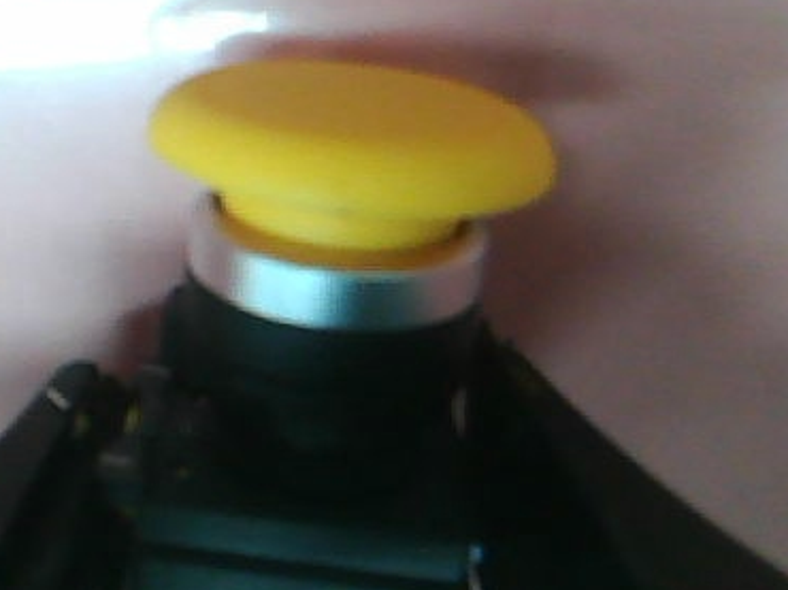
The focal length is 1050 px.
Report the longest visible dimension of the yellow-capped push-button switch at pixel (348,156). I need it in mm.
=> 38mm
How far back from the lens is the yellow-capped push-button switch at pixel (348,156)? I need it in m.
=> 0.089m
